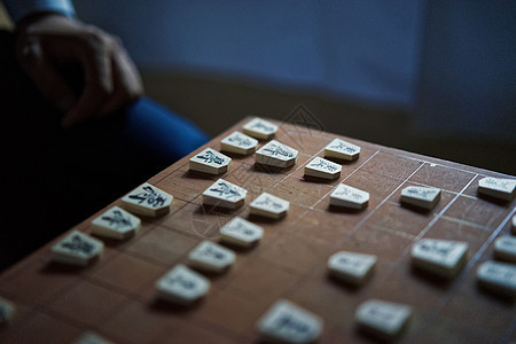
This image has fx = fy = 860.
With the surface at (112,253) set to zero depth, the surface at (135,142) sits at 181 millimetres.
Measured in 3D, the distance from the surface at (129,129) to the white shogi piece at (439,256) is 292 millimetres.
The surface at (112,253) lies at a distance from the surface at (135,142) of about 194 millimetres.
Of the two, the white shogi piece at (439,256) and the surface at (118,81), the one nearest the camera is the white shogi piece at (439,256).
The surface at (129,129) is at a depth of 657 millimetres.
